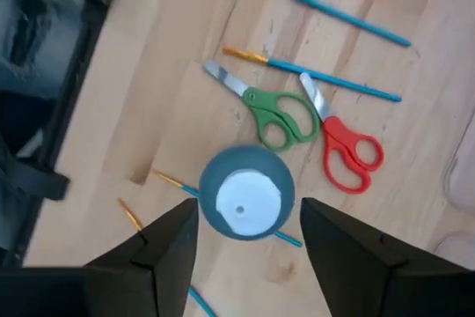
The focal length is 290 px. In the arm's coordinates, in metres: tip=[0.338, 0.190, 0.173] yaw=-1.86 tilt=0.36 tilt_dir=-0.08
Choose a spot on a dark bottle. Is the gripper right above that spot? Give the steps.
Dark bottle: pixel (245, 202)
Going straight down, the gripper lands at: (248, 203)
Offset right in the image ≈ -0.001 m
Offset up in the image ≈ 0.000 m
Image right, in the arm's axes = (cos(yaw), sin(yaw)) = (cos(-1.86), sin(-1.86)) = (-0.285, -0.958)
Image up, in the arm's axes = (-sin(yaw), cos(yaw)) = (0.958, -0.285)
Move = offset right × image right + offset up × image up = -0.001 × (-0.285, -0.958) + 0.000 × (0.958, -0.285) = (0.000, 0.001) m
Target = tip + move = (0.338, 0.190) + (0.000, 0.001) = (0.338, 0.191) m
Distance to move = √(0.000² + 0.001²) = 0.001 m
Lined up (within 0.02 m)? 0.001 < 0.02, so yes
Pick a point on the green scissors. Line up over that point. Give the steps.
Green scissors: pixel (277, 119)
Going straight down, the gripper lands at: (248, 203)
Offset right in the image ≈ 0.028 m
Offset up in the image ≈ 0.055 m
Image right, in the arm's axes = (cos(yaw), sin(yaw)) = (cos(-1.86), sin(-1.86)) = (-0.285, -0.958)
Image up, in the arm's axes = (-sin(yaw), cos(yaw)) = (0.958, -0.285)
Move = offset right × image right + offset up × image up = 0.028 × (-0.285, -0.958) + 0.055 × (0.958, -0.285) = (0.045, -0.042) m
Target = tip + move = (0.338, 0.190) + (0.045, -0.042) = (0.383, 0.148) m
Distance to move = √(0.045² + (-0.042)²) = 0.062 m
Lined up already (within 0.02 m)? 0.062 ≥ 0.02, so no
